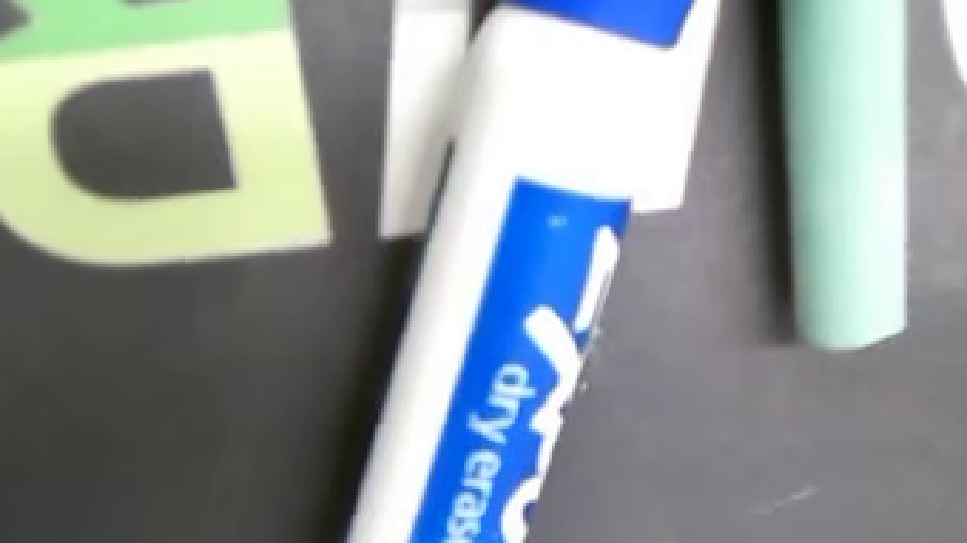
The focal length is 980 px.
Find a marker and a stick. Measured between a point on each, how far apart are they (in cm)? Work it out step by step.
Marker: at (482, 459), depth: about 8.7 cm
Stick: at (846, 9), depth: about 8.1 cm
Offset across the image: about 4.8 cm
Depth offset = 8.7 - 8.1 = 0.6 cm
Straight-line distance = sqrt(offset across the image^2 + depth offset^2) = sqrt(4.8^2 + 0.6^2) = 4.8 cm
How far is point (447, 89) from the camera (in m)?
0.09
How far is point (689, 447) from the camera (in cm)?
10.6
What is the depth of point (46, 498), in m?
0.11
